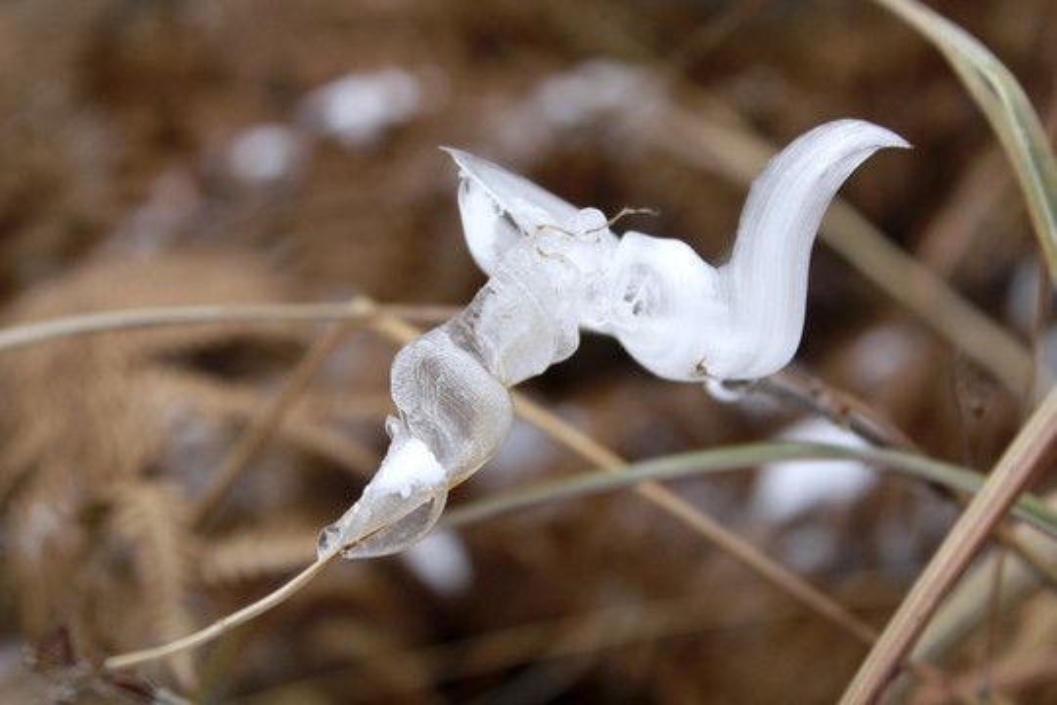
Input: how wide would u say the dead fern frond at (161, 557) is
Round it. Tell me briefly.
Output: Something like 1 cm.
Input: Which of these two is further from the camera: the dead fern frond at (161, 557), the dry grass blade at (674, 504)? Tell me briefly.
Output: The dead fern frond.
